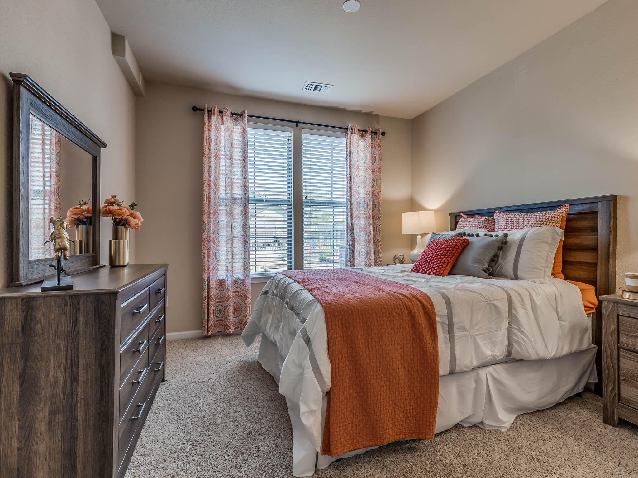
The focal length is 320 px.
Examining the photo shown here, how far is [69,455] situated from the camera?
3.77 ft

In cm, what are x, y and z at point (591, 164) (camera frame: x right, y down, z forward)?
(201, -55, 233)

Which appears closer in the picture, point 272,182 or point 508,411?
point 508,411

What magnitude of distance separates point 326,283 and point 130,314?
43.5 inches

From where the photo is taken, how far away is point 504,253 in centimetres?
234

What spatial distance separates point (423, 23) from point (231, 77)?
6.20 feet

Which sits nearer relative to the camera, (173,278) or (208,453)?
(208,453)

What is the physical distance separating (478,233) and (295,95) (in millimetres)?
2502

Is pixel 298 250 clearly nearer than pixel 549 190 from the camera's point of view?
No

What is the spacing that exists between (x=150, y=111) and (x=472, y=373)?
375cm

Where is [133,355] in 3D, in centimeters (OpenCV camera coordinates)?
(-87, 55, 149)

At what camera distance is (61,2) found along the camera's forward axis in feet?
5.65

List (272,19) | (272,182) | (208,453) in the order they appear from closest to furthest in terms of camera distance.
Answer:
(208,453)
(272,19)
(272,182)

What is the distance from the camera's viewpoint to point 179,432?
1.76 metres

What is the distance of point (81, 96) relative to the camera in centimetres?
200

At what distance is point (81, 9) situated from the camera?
6.54 feet

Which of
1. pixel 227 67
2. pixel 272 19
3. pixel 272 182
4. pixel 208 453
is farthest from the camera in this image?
pixel 272 182

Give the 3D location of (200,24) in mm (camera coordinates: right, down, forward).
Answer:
(-916, -1666, 2449)

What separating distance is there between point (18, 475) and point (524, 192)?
3594mm

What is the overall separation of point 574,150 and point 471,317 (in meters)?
1.76

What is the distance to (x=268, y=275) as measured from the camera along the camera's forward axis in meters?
3.76

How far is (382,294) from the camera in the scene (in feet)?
5.48

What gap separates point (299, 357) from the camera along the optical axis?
1.45 meters
